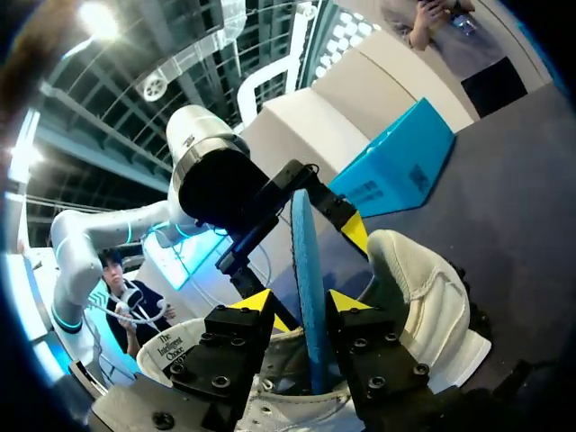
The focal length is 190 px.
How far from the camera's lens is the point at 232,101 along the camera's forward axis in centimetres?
457.4

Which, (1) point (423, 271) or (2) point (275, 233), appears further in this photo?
(2) point (275, 233)

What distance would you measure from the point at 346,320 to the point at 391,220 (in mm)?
356

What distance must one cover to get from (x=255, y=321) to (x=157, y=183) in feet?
20.939

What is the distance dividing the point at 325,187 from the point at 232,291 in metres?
1.836

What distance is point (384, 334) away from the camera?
2.68 inches

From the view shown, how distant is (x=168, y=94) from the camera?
10.106 ft

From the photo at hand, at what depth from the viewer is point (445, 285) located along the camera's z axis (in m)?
0.075

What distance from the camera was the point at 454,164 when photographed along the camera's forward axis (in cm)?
29.1

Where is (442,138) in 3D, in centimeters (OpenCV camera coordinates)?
(35.5, -20.9, 34.1)

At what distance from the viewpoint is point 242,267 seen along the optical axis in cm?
17.0

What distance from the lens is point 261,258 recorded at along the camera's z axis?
1.862 m

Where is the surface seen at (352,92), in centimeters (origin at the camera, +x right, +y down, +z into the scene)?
(59.2, -147.3, 173.6)

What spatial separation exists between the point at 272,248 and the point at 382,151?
1.740m

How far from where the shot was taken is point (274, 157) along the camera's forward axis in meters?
1.733

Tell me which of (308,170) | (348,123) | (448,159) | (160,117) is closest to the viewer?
(308,170)

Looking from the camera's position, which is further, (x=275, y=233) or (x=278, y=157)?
(x=275, y=233)

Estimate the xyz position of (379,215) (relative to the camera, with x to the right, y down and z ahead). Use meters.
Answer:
(0.200, -0.015, 0.452)

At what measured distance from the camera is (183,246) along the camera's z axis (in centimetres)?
154.6

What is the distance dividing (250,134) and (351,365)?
195.3cm

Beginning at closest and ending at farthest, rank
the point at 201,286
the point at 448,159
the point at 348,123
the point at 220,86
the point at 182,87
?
the point at 448,159, the point at 201,286, the point at 348,123, the point at 182,87, the point at 220,86

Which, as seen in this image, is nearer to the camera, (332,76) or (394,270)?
(394,270)

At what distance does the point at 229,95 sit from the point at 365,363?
20.209ft
